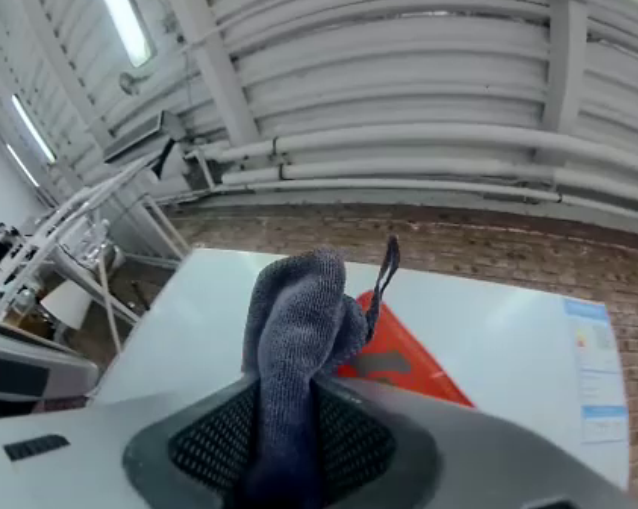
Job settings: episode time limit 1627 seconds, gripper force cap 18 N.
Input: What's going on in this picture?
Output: A gripper holds up a dark grey-blue cloth with a loop over a white surface with a red-orange item on it, in a room with a brick wall and white pipes.
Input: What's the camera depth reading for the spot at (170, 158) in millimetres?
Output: 1490mm.
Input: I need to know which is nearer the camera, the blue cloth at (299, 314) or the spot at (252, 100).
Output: The blue cloth at (299, 314).
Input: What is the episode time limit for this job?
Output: The episode time limit is 1627 seconds.
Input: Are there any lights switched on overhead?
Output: Yes, bright tube lights
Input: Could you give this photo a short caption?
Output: Gripper holding a dark cloth
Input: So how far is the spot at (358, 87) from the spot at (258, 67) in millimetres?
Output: 644mm.
